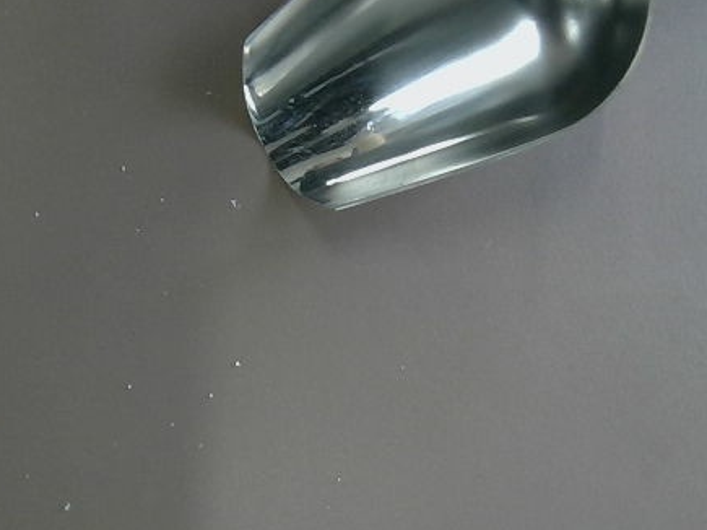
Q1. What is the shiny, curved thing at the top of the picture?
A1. A metal scoop

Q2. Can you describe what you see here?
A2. A shiny metal scoop comes in from the top edge, with its open end pointing toward the left. Tiny white specks are scattered over the plain grey surface, mostly on the left side. Nothing else stands out in the view.

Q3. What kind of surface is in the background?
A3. A plain, smooth grey surface

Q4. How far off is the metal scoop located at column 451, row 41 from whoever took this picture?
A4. About 26.7 centimeters from the camera.

